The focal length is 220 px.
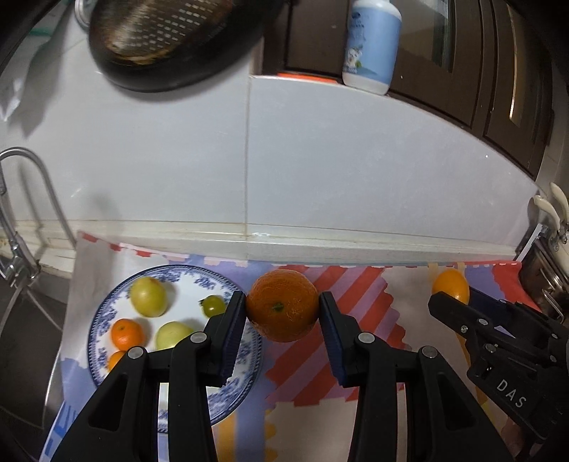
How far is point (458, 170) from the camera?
9.13 inches

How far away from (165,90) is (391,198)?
309 mm

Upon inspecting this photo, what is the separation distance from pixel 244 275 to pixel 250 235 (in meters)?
0.056

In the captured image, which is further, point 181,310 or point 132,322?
point 181,310

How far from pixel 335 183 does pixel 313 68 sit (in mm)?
161

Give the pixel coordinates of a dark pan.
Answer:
(159, 43)

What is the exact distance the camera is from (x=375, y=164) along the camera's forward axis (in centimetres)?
23.7

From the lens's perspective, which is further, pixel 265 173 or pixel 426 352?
pixel 265 173

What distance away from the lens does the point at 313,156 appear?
233 millimetres

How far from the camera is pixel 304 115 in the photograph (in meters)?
0.202

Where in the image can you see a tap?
[49, 183]

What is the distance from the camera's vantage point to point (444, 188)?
0.834 feet

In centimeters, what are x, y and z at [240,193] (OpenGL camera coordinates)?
(-5.1, 5.9, -26.2)

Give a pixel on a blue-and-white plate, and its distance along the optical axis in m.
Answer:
(106, 313), 0.205 m

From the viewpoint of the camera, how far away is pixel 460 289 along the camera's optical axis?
0.391 feet

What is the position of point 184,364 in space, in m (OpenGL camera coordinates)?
(-0.033, -0.041, -0.060)

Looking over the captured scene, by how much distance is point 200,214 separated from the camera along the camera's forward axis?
0.278 metres

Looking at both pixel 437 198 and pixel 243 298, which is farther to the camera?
pixel 437 198

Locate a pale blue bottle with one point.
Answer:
(371, 46)

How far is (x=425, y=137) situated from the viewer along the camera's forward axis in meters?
0.207

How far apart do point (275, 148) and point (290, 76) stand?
0.285ft

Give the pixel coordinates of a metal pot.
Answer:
(544, 277)

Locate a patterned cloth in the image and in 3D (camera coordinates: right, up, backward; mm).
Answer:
(355, 295), at (103, -76, -288)
